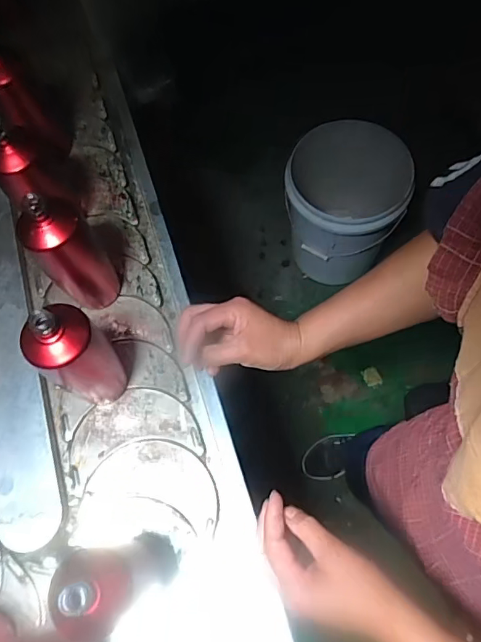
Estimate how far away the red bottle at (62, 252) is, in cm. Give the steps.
Edges: (26, 197), (111, 305)
Physical size ≈ 18.6 cm
Size in the image = √((111 − 26)² + (305 − 197)²) = 137 px
Focal length ≈ 490 px
Distance = focal length × physical size ÷ size in the image = 490 × 18.6 ÷ 137 = 66.5 cm
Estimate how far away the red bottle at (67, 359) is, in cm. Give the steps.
Edges: (30, 316), (123, 393)
Physical size ≈ 15.1 cm
Size in the image = √((123 − 30)² + (393 − 316)²) = 121 px
Distance = focal length × physical size ÷ size in the image = 490 × 15.1 ÷ 121 = 61.1 cm
